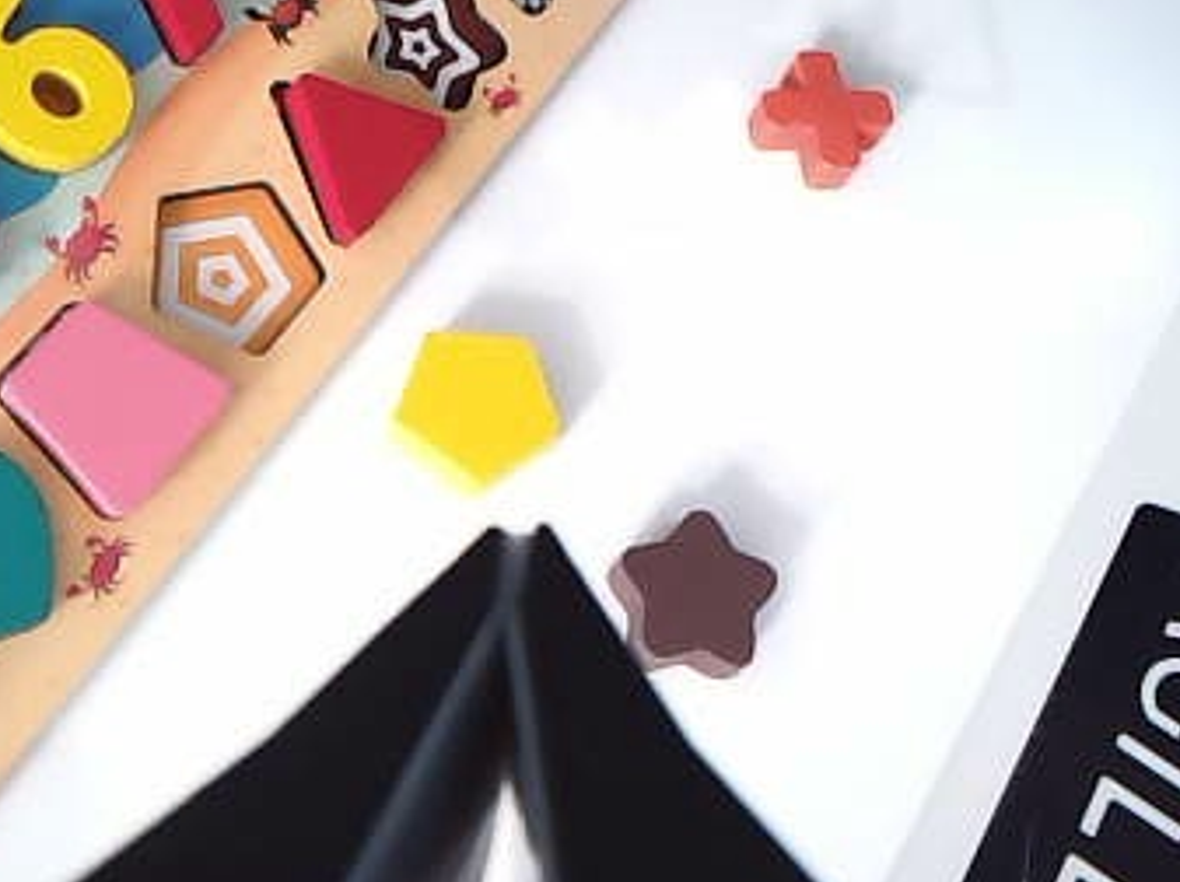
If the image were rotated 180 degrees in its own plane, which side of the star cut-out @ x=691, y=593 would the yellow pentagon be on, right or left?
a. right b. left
a

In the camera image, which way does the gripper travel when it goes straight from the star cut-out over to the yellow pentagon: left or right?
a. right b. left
b

